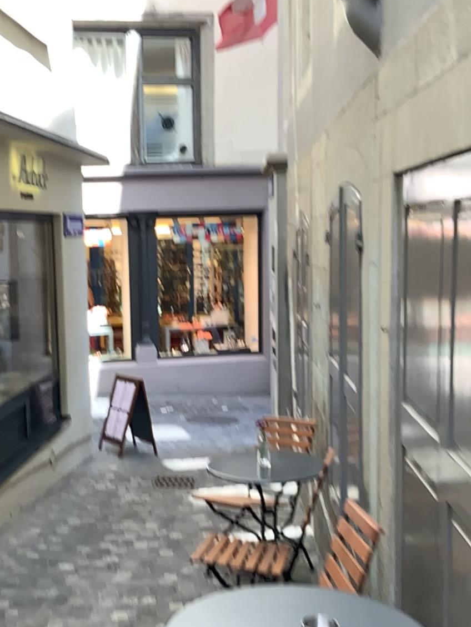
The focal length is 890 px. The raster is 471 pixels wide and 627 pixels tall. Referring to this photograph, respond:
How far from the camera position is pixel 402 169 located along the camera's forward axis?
2.66m

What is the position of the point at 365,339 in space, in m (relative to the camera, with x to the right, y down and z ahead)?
(0.47, 0.10, 3.29)

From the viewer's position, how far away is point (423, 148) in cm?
238

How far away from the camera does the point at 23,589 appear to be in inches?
184

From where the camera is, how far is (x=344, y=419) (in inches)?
182

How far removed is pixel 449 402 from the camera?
2232mm

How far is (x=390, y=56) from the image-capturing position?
2.83 metres

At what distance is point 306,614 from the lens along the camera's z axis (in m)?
1.97

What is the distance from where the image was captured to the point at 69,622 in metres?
4.18

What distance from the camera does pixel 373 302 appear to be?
124 inches
